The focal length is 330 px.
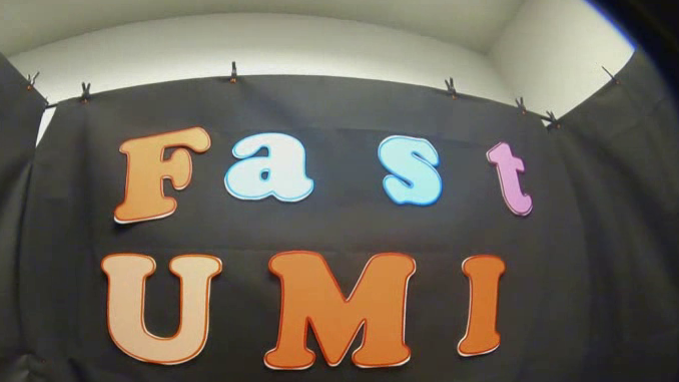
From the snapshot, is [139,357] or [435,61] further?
[435,61]

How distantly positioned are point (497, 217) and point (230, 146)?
79.1 cm

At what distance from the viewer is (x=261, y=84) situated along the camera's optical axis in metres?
0.93

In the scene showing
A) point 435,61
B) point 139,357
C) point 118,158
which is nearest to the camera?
point 139,357

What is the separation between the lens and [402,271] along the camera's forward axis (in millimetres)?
742

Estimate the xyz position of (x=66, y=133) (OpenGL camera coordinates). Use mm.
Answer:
(-786, 256, -707)

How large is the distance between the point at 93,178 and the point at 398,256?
2.724ft

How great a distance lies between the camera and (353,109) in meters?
0.95

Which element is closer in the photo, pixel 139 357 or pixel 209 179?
pixel 139 357

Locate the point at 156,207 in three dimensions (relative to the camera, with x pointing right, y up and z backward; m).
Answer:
(-0.438, -0.032, -0.684)

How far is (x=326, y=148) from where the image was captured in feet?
2.81

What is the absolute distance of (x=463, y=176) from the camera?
923 millimetres

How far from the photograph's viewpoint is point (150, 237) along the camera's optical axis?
65.2 centimetres

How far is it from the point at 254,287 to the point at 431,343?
461 mm

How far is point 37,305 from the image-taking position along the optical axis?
0.47 meters

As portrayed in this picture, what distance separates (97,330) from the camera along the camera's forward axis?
0.52m

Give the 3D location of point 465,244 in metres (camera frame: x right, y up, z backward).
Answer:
(0.350, -0.139, -0.822)

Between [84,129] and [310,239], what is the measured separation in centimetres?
77.9

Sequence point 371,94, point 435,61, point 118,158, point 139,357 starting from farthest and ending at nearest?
point 435,61
point 371,94
point 118,158
point 139,357

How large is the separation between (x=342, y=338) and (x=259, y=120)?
667 millimetres

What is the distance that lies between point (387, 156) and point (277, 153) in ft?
0.97

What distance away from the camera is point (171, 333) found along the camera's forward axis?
1.857 ft
